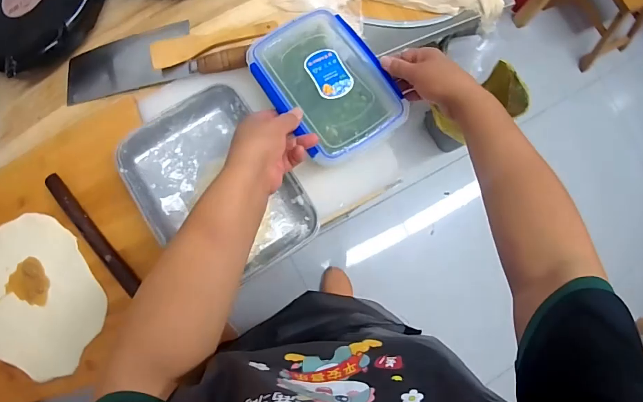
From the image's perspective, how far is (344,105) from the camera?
589mm

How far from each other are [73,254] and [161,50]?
1.117 ft

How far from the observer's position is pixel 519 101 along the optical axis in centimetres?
122.2

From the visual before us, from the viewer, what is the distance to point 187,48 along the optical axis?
60.1cm

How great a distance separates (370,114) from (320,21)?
152 millimetres

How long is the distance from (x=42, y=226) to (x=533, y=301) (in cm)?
64.7

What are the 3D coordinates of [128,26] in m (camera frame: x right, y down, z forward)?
(-0.315, -0.294, 0.609)

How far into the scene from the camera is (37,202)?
21.84 inches

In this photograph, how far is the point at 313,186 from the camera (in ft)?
1.83

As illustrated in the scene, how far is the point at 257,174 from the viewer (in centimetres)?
42.3

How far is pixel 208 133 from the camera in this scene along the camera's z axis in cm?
54.8

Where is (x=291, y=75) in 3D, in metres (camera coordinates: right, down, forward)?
(-0.041, -0.178, 0.586)

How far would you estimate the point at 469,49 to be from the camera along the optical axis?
34.67 inches

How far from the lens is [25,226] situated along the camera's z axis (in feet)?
1.78

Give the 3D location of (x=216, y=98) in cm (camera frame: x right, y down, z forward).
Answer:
(-15.2, -15.0, 59.4)

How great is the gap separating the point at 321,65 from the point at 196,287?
0.34 meters
